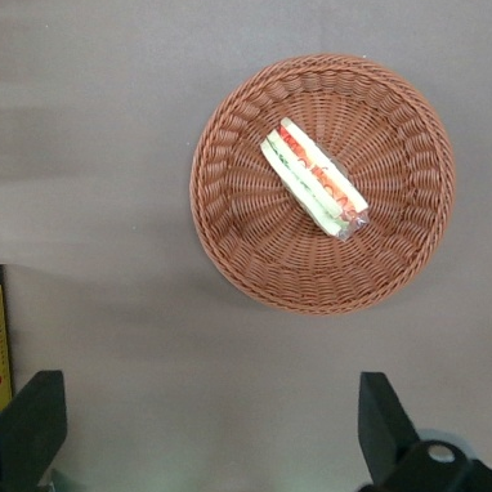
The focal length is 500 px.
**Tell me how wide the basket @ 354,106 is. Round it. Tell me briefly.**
Maybe 0.29m.

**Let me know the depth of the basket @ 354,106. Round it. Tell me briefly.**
The camera is 0.57m from the basket @ 354,106.

